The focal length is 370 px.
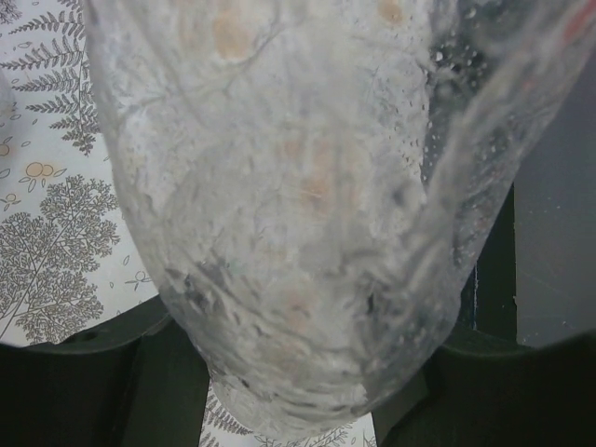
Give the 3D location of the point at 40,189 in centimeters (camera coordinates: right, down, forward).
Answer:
(-17.5, -2.6, 25.3)

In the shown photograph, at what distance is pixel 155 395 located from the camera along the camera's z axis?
0.08 m

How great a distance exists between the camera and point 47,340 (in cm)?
23.2

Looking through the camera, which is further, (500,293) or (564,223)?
(564,223)

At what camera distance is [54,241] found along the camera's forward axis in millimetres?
248

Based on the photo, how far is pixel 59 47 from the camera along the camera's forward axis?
283mm

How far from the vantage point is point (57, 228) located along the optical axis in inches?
9.86

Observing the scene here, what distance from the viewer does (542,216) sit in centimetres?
42.8

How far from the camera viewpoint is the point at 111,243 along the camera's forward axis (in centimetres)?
26.0

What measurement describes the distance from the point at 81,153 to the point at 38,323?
0.12 meters

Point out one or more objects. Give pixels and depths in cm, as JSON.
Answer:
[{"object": "floral table", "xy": [56, 234], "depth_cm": 24.9}]

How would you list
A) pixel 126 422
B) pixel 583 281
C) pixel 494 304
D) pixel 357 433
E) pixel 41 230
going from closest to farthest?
pixel 126 422 < pixel 41 230 < pixel 357 433 < pixel 494 304 < pixel 583 281

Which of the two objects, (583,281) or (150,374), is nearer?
(150,374)

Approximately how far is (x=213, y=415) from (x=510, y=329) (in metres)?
0.30

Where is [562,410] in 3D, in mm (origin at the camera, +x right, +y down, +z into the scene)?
(31, 21, 42)

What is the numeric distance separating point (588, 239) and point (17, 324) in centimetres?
58.7

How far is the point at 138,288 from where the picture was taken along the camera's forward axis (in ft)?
0.85

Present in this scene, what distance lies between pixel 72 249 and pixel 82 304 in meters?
0.04
